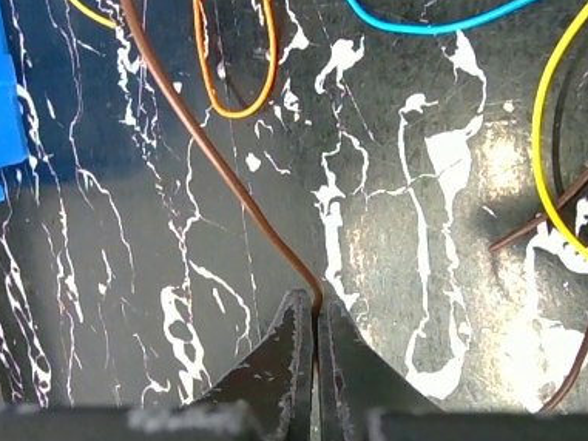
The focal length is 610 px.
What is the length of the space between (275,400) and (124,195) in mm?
221

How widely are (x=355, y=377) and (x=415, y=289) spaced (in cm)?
10.5

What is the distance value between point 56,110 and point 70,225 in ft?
0.199

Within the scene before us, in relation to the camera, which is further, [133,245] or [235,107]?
[133,245]

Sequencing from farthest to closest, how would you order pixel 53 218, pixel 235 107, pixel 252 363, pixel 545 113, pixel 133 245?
pixel 53 218 > pixel 133 245 > pixel 235 107 > pixel 545 113 > pixel 252 363

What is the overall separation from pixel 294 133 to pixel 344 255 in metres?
0.046

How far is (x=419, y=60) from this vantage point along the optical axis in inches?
6.85

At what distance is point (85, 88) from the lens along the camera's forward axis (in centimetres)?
28.8

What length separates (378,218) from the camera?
195mm

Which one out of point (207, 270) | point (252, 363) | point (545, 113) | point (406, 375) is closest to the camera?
point (252, 363)

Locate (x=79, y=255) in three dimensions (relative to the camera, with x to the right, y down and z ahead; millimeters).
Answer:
(-114, 18, 326)

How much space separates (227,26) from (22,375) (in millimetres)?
302

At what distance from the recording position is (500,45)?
15.7 cm

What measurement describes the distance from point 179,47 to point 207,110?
0.028m

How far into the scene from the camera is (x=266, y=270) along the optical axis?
0.770 ft

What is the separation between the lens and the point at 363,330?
20.9 centimetres

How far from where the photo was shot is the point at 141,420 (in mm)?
34

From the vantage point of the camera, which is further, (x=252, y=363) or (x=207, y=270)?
(x=207, y=270)

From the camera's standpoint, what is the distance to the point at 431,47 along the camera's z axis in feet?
0.559

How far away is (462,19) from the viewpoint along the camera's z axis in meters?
0.163

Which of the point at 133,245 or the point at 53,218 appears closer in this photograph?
the point at 133,245

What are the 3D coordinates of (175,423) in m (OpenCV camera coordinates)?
(-0.007, 0.011, 0.034)

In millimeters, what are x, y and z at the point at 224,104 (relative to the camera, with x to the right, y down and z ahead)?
(-26, -44, 230)
